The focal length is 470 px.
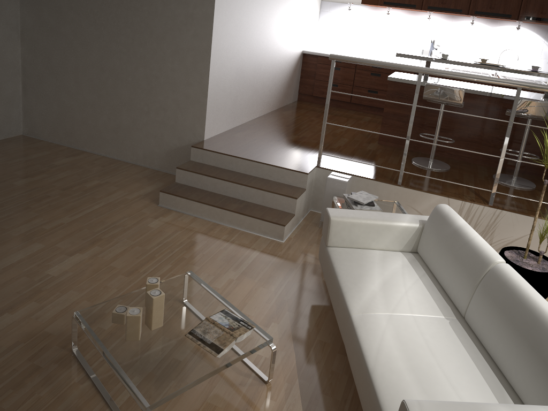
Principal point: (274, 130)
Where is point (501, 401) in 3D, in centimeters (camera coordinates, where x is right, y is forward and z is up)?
(93, 191, -110)

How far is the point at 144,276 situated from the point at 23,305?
722 mm

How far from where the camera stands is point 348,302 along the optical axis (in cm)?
248

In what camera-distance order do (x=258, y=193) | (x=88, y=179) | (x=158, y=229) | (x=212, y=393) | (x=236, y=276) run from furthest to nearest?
1. (x=88, y=179)
2. (x=258, y=193)
3. (x=158, y=229)
4. (x=236, y=276)
5. (x=212, y=393)

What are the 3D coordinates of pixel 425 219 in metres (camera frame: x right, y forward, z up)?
(1.02, 3.15, -0.60)

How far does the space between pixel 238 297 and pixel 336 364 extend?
2.54ft

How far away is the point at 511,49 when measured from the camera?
6.54m

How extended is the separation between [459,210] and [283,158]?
5.36 ft

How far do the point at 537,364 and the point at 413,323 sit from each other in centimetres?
58

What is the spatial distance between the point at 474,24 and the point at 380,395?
6227mm

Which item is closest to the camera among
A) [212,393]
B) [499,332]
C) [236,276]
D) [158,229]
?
[499,332]

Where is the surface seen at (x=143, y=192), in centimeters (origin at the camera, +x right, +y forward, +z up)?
(-125, 448, -59)

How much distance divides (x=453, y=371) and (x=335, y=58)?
271 centimetres

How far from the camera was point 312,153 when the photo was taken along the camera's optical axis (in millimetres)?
4790

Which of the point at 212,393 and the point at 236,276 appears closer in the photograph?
the point at 212,393

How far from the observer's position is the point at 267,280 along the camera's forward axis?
3.28 m

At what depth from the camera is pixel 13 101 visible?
5517 mm

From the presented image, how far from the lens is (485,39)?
272 inches

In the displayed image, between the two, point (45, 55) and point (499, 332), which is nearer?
point (499, 332)

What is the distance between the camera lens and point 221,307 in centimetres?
252

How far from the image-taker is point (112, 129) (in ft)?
17.1

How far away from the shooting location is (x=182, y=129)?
4.87 m
